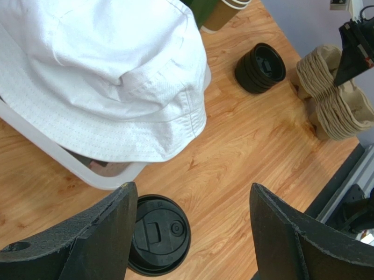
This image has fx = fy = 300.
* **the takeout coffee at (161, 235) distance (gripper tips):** 192 millimetres
